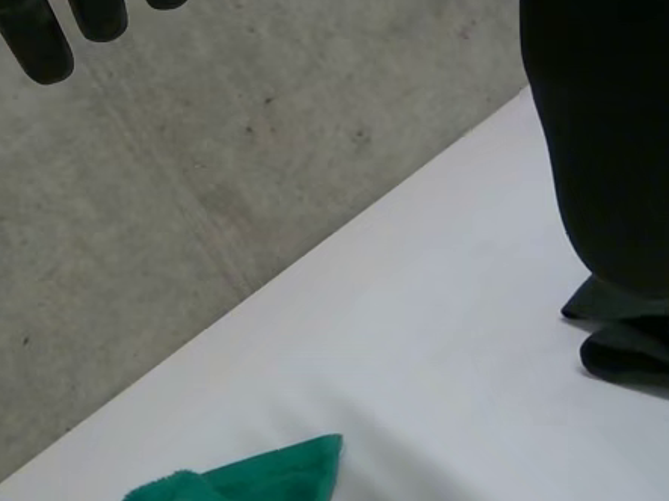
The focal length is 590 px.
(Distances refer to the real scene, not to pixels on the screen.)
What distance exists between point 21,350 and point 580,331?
495mm

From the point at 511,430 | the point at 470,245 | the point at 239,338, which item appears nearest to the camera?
the point at 511,430

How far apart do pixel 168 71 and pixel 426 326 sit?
0.382m

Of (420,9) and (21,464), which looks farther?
(420,9)

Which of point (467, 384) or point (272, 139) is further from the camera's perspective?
point (272, 139)

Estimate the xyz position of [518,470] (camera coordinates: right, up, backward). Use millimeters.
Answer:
(78, -94, -267)

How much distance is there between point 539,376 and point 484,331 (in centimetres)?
6.1

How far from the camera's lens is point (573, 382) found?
295 millimetres

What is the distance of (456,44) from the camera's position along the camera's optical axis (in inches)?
29.36

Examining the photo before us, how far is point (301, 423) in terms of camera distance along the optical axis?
381 millimetres

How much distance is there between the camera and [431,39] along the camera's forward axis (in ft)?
2.393

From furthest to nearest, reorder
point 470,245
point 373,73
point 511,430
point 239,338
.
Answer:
point 373,73 > point 239,338 > point 470,245 > point 511,430

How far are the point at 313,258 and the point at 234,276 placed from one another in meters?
0.088

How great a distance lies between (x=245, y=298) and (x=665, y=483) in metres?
0.477

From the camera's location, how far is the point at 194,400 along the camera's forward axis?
1.619 feet

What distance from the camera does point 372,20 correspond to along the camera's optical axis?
27.21 inches

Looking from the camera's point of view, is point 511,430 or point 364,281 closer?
point 511,430

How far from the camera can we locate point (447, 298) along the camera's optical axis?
0.422 metres

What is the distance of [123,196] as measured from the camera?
58.6 centimetres

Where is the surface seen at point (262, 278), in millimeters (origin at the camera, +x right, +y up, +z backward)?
(-82, -31, -661)

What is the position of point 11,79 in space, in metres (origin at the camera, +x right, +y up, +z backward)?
(-0.308, 0.163, -0.528)

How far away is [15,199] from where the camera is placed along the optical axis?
0.541 meters

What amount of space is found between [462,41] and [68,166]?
499mm
